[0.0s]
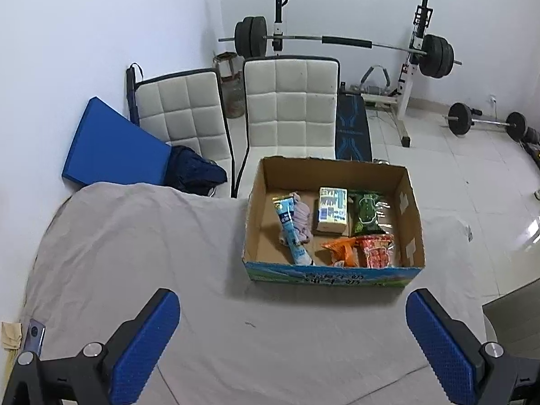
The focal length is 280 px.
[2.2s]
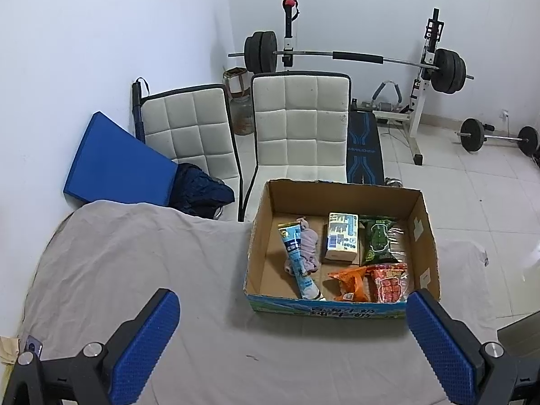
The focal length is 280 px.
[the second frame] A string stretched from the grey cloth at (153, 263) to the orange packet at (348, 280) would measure forty-one centimetres.
